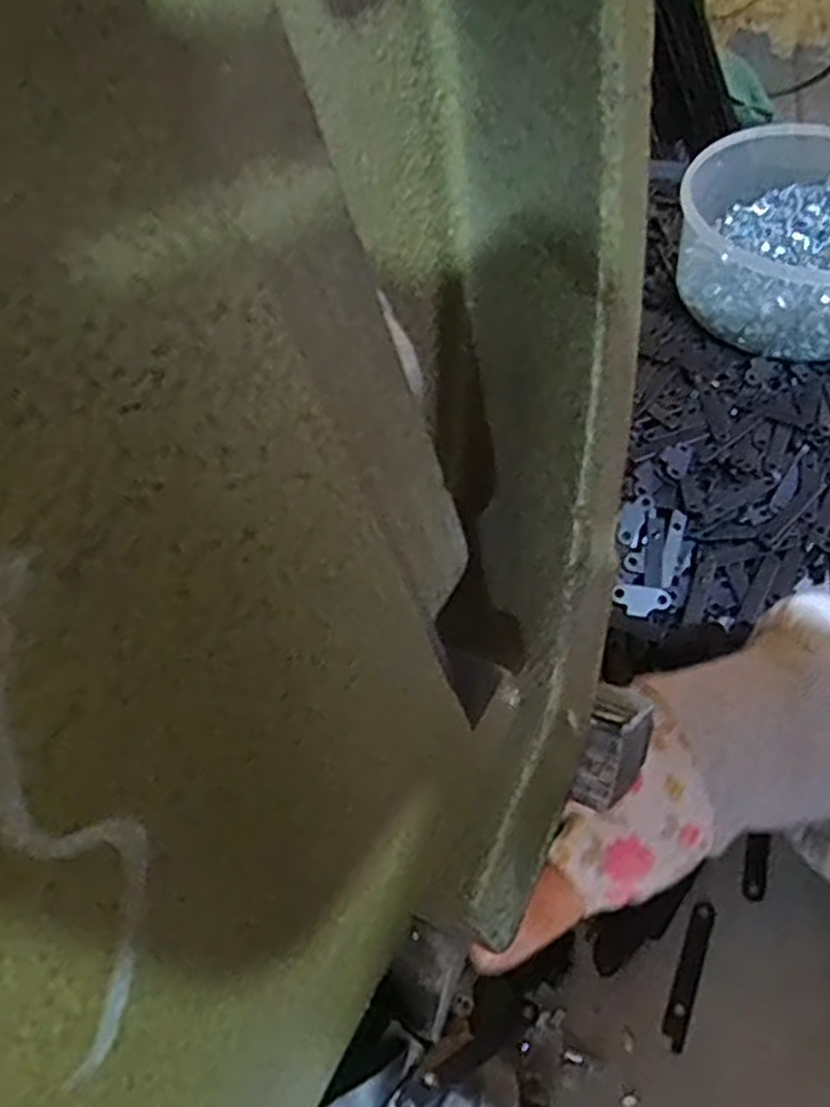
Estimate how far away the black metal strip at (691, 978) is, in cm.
32.3
